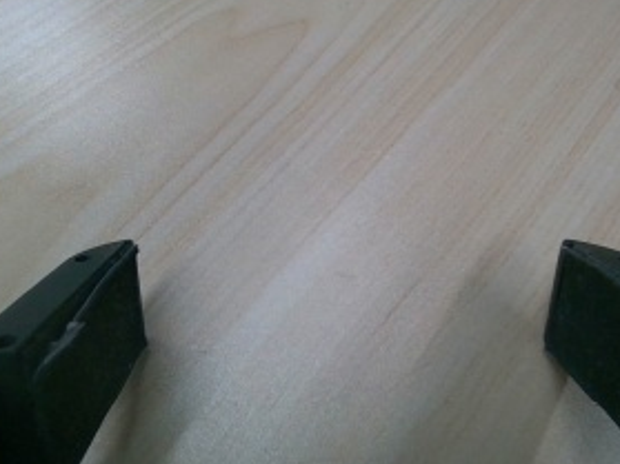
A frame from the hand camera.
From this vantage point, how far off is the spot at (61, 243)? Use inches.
4.5 in

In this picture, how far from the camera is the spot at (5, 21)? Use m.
0.150 m

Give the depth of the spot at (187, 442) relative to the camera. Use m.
0.095 m

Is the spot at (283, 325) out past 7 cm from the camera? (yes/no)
yes

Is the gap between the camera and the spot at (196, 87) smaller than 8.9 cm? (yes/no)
no

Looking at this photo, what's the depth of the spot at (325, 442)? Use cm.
9.5 cm

